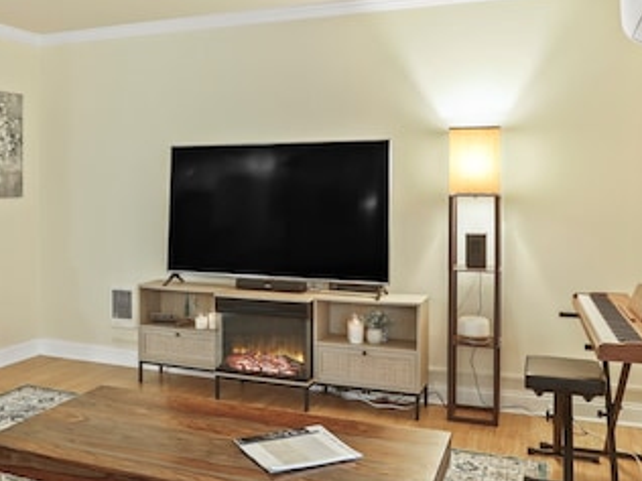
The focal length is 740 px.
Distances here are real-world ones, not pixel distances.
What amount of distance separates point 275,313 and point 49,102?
2.47 m

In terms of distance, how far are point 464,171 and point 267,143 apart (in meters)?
1.30

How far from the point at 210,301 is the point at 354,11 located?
6.75 ft

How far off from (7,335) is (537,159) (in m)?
3.73

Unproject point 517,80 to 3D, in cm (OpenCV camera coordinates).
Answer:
(110, -93, 447)

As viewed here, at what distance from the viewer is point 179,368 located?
4.78m

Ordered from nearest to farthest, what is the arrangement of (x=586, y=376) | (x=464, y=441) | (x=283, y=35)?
(x=586, y=376)
(x=464, y=441)
(x=283, y=35)

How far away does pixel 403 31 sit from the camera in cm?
460

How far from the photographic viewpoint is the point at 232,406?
9.42 feet

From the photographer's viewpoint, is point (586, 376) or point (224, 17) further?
point (224, 17)

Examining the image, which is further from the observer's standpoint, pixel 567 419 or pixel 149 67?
pixel 149 67

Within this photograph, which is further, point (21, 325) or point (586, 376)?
point (21, 325)

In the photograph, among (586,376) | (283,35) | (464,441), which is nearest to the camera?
(586,376)

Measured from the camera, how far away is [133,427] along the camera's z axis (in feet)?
8.52

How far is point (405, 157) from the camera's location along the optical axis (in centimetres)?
466

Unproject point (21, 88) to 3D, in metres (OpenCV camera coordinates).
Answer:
(-2.22, -1.13, 5.20)

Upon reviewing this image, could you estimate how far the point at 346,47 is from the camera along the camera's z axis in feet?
15.4

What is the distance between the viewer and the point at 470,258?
4415mm

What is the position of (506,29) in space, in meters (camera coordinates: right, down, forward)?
(1.05, -1.22, 4.45)

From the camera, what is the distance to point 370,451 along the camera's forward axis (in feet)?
8.14

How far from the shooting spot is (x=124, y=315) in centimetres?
530

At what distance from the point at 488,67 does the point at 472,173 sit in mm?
700

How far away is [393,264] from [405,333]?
0.43 m
